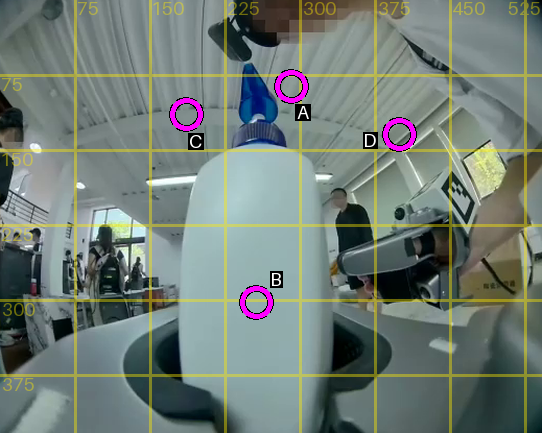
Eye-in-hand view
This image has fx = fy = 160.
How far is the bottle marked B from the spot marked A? 2.32 metres.
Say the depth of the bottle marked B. 0.06 metres.
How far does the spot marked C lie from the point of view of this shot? 1.61 metres.
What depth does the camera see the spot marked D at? 2.48 metres.
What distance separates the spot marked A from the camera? 1.65 metres.
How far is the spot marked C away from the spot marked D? 3.72 metres.
